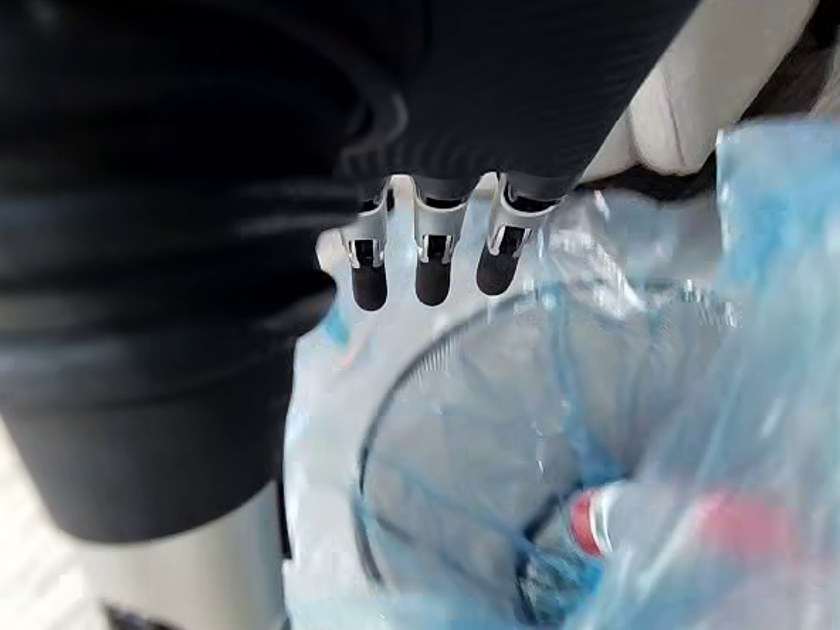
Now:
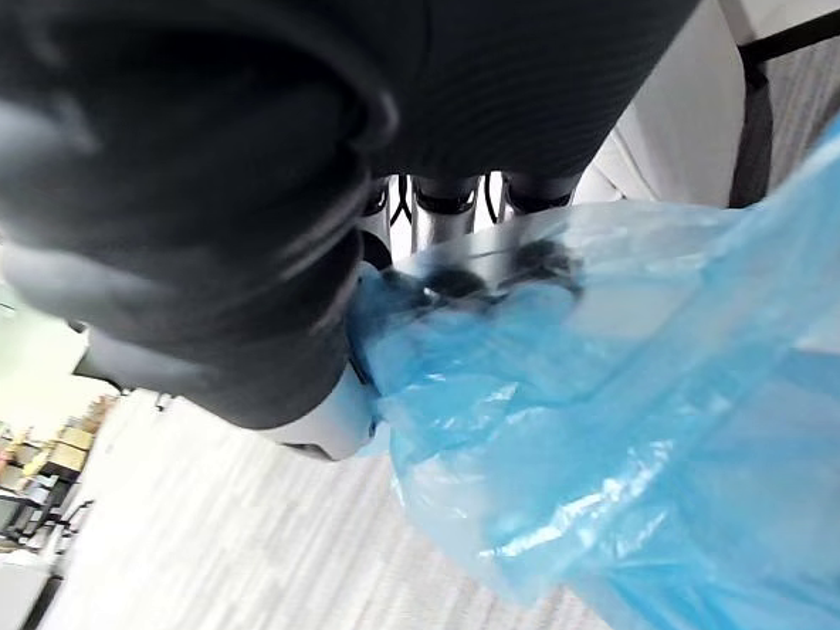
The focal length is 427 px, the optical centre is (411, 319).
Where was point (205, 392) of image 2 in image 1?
on the gripper
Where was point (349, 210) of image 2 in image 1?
on the gripper
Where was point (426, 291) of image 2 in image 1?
moved
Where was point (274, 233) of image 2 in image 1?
on the gripper
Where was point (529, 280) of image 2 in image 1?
moved
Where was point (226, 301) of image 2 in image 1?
moved
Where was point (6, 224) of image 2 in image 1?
out of view
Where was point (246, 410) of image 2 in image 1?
on the gripper
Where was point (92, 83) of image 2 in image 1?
on the gripper
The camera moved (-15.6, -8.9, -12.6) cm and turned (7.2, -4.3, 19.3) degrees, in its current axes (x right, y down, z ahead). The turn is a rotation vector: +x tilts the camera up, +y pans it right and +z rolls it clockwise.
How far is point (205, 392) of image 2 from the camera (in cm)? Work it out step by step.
Match in image 1: it moves with the camera, so can't triangulate
Depth ≈ 6.2 cm
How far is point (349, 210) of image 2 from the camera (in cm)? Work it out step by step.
Match in image 1: it moves with the camera, so can't triangulate
Depth ≈ 6.3 cm
